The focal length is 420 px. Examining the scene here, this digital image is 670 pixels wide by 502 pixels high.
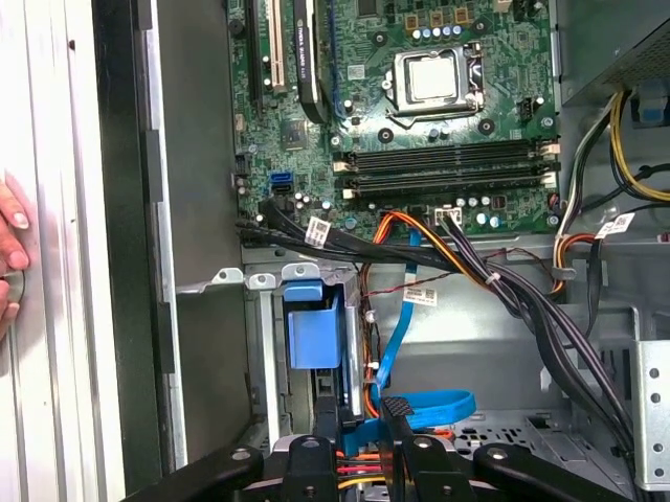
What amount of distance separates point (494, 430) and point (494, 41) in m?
0.297

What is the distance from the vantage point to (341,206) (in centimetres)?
32.4

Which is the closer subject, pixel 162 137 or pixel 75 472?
pixel 162 137

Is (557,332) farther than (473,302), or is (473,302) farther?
(473,302)

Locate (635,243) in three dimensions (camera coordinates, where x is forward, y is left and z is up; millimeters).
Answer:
(209, -154, 7)

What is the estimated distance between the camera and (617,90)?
28.4 centimetres

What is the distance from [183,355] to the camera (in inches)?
9.14

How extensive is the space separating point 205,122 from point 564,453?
32.3 centimetres

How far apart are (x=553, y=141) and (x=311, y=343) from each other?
23.2cm

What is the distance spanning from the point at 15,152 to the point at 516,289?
44.4 cm

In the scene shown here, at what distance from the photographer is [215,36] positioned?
0.305 meters

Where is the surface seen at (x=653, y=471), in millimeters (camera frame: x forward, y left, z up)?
(166, -129, -86)

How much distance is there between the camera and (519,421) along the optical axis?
0.323 meters

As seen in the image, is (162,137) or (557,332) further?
(557,332)

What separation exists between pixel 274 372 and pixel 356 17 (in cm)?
27.8

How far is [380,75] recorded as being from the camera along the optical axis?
1.051 feet

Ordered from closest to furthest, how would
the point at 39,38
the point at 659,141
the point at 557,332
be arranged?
the point at 557,332
the point at 659,141
the point at 39,38

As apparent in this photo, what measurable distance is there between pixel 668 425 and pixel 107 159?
0.846ft

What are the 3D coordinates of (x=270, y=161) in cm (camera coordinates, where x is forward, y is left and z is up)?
(33.1, 5.0, 7.6)

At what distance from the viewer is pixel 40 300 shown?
0.383 metres

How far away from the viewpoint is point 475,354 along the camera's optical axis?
13.10 inches

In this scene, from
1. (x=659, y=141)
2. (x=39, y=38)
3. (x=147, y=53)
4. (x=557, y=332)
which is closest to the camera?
(x=147, y=53)

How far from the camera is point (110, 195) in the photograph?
0.180m
